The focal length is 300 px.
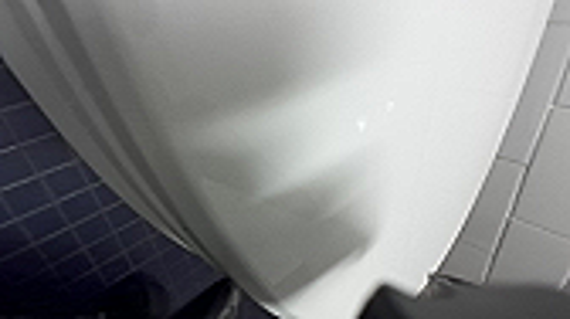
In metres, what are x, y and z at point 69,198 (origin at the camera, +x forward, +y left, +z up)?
(0.487, 0.343, -0.049)

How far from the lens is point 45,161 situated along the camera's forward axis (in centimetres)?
44.9

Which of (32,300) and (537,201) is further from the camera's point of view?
(32,300)

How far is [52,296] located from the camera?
0.51 m

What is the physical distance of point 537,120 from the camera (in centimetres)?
35.4

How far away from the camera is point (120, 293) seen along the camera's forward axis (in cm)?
59.9

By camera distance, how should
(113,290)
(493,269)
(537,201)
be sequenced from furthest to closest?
(113,290)
(493,269)
(537,201)

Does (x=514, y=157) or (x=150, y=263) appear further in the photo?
(x=150, y=263)

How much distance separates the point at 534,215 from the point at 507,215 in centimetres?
3.0

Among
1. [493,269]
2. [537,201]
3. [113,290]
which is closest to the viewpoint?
[537,201]

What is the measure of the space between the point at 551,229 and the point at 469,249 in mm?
118

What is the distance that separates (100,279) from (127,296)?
0.06m

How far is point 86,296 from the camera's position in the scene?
1.826 ft

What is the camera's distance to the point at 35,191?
451 mm

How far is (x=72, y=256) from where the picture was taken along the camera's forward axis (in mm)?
517

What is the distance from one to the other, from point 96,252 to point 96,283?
0.07 meters

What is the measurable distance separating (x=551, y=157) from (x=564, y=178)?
2.8cm

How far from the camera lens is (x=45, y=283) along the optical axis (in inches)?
19.65

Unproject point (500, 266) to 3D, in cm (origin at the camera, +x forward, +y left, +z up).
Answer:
(45.6, -33.3, -14.9)

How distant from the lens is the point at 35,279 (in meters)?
0.49

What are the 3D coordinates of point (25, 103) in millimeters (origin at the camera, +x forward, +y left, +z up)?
(413, 353, 90)

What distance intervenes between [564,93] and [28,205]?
71.5cm
